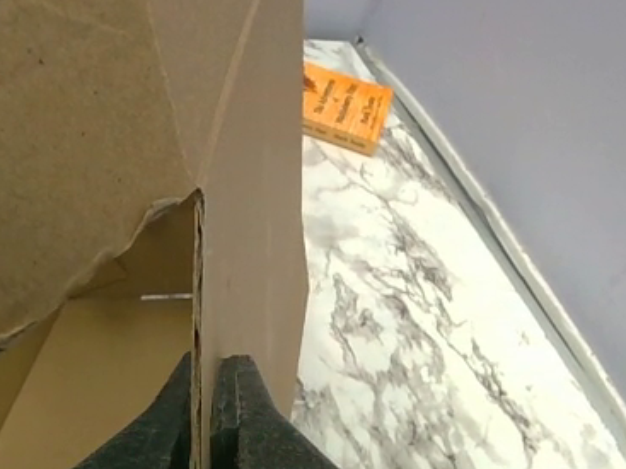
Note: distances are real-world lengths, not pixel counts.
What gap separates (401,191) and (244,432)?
0.596 metres

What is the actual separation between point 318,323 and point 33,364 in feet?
0.720

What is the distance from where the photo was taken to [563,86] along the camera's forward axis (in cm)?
62.4

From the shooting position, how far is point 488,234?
668 mm

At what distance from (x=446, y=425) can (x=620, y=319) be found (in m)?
0.188

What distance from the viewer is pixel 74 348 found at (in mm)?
397

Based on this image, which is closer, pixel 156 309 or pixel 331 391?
pixel 156 309

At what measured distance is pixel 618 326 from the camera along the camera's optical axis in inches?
22.42

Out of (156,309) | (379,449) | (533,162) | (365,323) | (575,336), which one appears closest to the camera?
(156,309)

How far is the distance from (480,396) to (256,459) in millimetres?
458

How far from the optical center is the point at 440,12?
78.6cm

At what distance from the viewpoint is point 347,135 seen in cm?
70.1

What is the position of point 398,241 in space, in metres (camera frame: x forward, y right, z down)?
(0.621, 0.076, 0.007)

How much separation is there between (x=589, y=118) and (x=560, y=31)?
87 millimetres

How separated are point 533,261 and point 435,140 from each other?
187mm

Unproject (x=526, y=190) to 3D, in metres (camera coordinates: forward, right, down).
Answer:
(0.667, 0.202, -0.041)

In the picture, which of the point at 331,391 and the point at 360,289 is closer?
the point at 331,391

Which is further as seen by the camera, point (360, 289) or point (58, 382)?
point (360, 289)

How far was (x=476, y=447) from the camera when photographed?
18.76 inches

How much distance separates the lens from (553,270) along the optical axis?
634 mm

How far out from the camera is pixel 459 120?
0.759m

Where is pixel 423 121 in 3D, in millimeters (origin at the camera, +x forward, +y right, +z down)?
(790, 124, -127)

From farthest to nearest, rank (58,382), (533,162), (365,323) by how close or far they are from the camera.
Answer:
(533,162)
(365,323)
(58,382)
